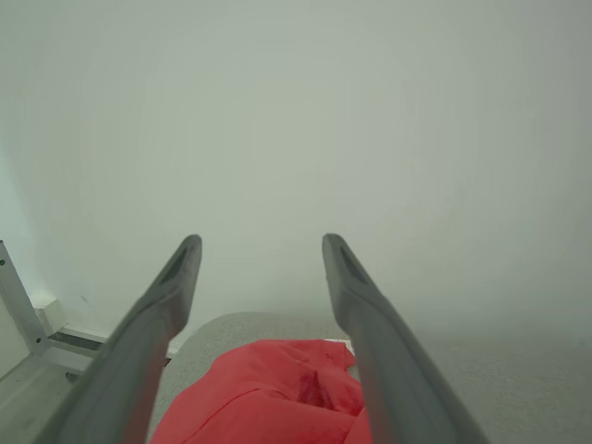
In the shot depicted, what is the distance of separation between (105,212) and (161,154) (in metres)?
0.195

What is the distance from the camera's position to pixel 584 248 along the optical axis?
0.461 meters

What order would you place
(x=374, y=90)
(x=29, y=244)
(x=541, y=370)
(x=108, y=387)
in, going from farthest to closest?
(x=29, y=244) > (x=374, y=90) > (x=541, y=370) > (x=108, y=387)

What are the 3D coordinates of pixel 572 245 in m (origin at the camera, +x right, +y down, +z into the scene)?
(0.399, 0.034, 0.463)

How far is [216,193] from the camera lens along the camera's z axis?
528 millimetres

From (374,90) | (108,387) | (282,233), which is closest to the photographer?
(108,387)

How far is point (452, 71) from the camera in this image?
0.420 m

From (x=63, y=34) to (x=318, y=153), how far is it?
49.9 centimetres

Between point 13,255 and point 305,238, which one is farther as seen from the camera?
point 13,255

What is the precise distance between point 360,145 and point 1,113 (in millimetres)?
730

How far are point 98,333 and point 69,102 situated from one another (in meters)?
0.563

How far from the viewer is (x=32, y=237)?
63.9 centimetres

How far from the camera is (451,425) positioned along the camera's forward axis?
52mm

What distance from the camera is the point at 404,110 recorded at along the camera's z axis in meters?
0.444

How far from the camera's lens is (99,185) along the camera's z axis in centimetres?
56.2

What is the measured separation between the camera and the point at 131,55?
0.474 meters

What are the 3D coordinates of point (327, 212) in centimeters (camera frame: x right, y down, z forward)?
(5.2, -1.5, 50.8)

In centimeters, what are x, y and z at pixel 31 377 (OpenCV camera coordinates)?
(-70.9, 42.0, 67.6)

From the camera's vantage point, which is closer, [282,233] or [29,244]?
[282,233]

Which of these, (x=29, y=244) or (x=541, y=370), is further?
(x=29, y=244)

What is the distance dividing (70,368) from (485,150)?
1.005 metres

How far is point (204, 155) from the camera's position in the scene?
0.510 meters

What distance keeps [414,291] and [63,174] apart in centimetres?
72.4
